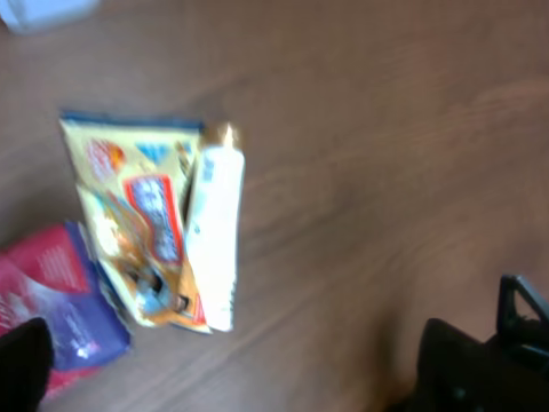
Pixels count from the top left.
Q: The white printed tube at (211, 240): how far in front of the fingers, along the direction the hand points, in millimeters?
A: 251 mm.
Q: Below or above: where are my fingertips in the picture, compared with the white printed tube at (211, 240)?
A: Below.
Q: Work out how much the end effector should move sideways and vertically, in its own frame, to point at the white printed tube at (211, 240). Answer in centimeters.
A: Left 1.8 cm; down 12.3 cm.
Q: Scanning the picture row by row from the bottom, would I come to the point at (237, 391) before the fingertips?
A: Yes.
